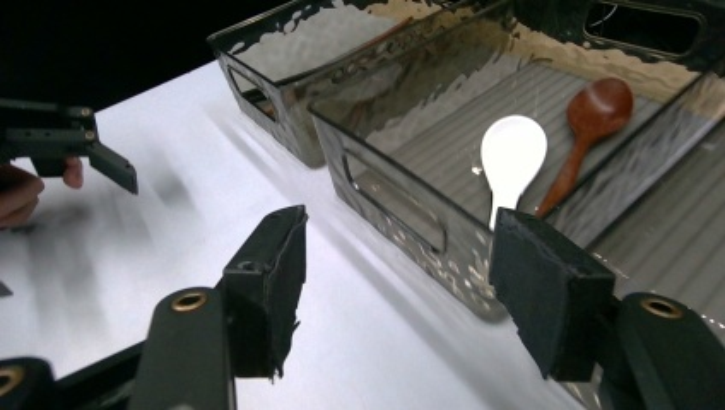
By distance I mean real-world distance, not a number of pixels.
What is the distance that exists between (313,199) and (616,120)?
0.738 ft

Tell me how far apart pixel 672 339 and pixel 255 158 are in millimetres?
317

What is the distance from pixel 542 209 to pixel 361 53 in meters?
0.165

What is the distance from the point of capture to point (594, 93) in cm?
27.6

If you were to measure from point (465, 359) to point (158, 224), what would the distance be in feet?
0.816

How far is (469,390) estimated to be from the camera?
0.176 m

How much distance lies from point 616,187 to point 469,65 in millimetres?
170

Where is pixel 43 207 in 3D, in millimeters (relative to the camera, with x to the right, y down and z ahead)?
(-293, 2, 339)

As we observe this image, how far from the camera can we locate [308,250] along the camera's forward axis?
0.251m

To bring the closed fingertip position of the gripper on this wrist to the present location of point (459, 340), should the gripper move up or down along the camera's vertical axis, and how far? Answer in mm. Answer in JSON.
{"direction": "down", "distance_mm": 64}

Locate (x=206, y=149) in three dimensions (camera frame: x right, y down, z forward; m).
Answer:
(-0.150, -0.053, 0.356)

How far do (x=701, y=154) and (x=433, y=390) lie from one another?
236 millimetres

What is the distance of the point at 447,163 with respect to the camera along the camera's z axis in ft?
0.936

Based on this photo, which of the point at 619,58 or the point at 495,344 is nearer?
the point at 495,344

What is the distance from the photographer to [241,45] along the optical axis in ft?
1.204

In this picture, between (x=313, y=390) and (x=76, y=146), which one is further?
(x=76, y=146)

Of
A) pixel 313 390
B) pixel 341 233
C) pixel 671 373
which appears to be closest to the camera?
pixel 671 373

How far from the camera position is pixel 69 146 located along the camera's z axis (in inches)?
10.14

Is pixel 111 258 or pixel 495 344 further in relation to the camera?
pixel 111 258

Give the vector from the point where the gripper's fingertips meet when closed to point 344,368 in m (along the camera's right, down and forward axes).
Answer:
(-0.018, 0.079, 0.081)

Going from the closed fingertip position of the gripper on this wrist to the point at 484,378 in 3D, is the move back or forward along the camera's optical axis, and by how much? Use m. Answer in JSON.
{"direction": "forward", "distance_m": 0.066}

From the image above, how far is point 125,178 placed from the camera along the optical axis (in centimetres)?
26.7

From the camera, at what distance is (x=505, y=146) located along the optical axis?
25.9 cm

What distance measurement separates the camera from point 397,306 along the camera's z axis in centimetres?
21.1

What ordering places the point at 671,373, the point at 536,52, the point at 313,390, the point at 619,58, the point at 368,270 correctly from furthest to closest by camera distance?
the point at 536,52 > the point at 619,58 > the point at 368,270 > the point at 313,390 > the point at 671,373

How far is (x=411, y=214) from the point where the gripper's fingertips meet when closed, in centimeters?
12.3

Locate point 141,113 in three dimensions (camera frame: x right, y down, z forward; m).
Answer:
(-0.257, -0.107, 0.430)
